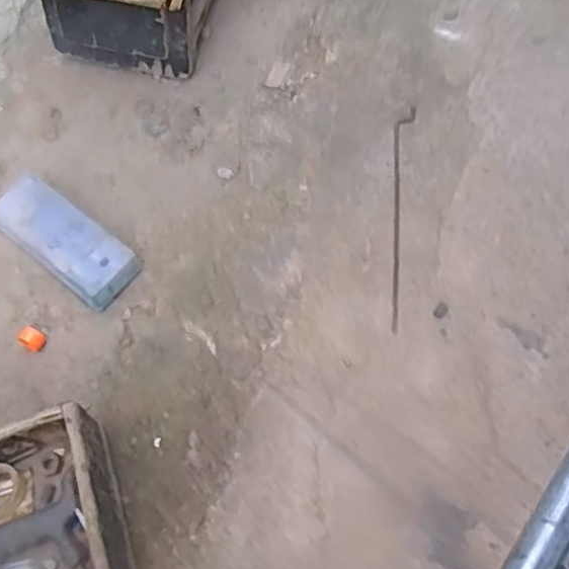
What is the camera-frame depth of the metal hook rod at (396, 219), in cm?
80.0
